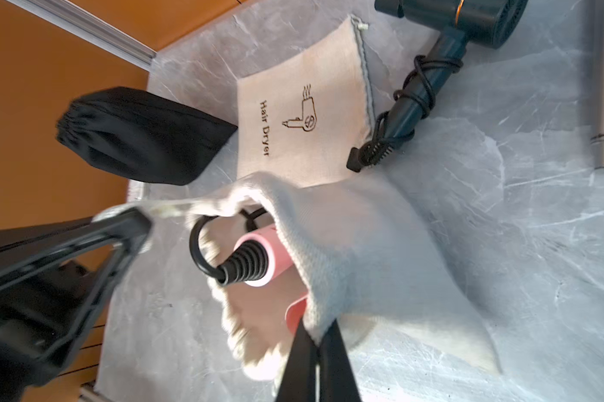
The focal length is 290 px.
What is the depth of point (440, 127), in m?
0.333
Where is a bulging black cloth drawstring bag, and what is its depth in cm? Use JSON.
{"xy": [133, 133], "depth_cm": 40.6}
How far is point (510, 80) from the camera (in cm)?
30.5
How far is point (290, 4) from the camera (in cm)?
51.7
